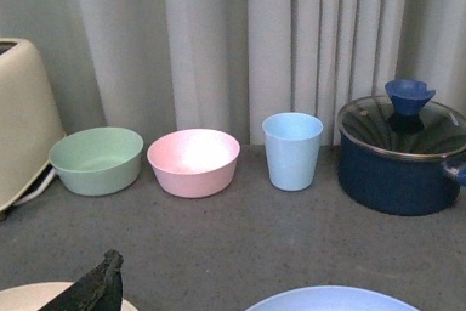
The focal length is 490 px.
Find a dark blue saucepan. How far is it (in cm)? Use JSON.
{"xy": [404, 165], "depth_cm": 53.6}
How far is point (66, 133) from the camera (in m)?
0.73
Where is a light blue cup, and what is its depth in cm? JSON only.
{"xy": [299, 163], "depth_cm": 59.2}
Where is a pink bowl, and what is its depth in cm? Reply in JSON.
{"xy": [194, 160], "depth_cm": 65.7}
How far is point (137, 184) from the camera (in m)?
0.62
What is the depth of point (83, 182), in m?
0.58
